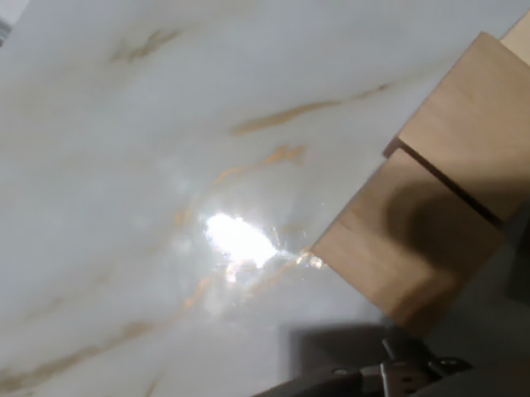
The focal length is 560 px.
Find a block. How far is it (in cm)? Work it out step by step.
Position in the image: (408, 241)
Edge pixels: (354, 198), (461, 288)
Size in the image = √((461 - 354)² + (288 - 198)²) = 140 px
True size ≈ 4.9 cm
Distance = focal length · true size / size in the image = 560 · 4.9 / 140 = 19.6 cm
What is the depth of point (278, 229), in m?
0.246
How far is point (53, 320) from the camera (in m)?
0.246
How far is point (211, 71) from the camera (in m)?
0.247
